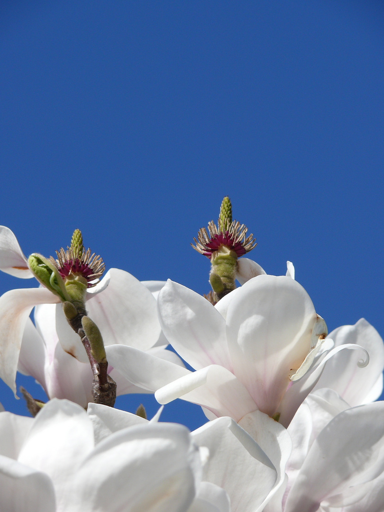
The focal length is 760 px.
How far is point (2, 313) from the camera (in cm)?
33.5
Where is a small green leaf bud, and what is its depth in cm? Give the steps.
Pixel: (94, 339)
Edge pixels: (85, 316), (103, 362)
Apparent size = √((103 - 85)² + (362 - 316)²) = 49 px
Actual size ≈ 2.0 cm
Distance = focal length × actual size / apparent size = 760 × 2.0 / 49 = 31.0 cm
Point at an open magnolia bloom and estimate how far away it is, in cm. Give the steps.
Pixel: (236, 349)
Edge pixels: (109, 361), (357, 346)
Apparent size = √((357 - 109)² + (361 - 346)²) = 248 px
Actual size ≈ 10.1 cm
Distance = focal length × actual size / apparent size = 760 × 10.1 / 248 = 31.0 cm
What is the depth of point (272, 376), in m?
0.316
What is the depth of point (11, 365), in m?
0.333
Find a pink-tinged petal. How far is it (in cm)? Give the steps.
Pixel: (269, 336)
Edge pixels: (261, 409), (276, 276)
Apparent size = √((276 - 261)² + (409 - 276)²) = 134 px
Actual size ≈ 5.4 cm
Distance = focal length × actual size / apparent size = 760 × 5.4 / 134 = 30.6 cm
